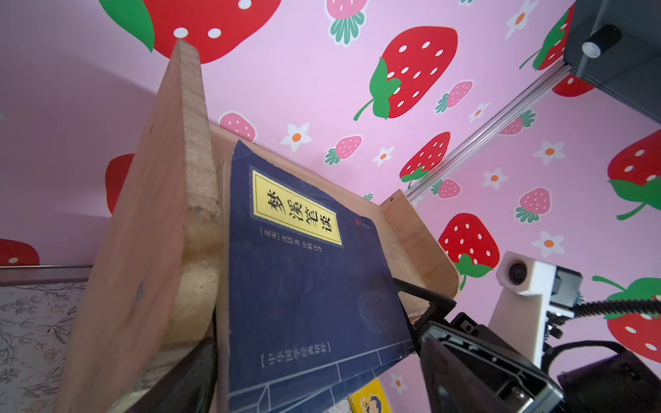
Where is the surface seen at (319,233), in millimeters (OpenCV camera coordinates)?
(-1, 11, 174)

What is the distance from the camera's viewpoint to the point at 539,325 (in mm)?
186

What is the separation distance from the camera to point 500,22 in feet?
1.464

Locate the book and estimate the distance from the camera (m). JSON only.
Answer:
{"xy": [304, 286], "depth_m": 0.138}

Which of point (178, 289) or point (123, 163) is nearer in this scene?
point (178, 289)

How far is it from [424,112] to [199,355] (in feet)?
2.049

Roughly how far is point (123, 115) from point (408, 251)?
0.473 m

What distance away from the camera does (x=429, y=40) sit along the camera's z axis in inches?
16.22

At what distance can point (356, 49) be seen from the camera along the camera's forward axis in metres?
0.369

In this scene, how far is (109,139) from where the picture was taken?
316mm

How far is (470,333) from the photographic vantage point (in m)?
0.215

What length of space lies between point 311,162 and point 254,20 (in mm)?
269

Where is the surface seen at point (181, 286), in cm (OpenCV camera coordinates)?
(-4.8, 2.2, 8.0)

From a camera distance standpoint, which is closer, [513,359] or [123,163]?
[513,359]

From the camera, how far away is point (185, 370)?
0.245ft

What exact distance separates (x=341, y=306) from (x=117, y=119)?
0.364 m

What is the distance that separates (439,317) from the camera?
25.1 cm

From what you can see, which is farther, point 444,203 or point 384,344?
point 444,203
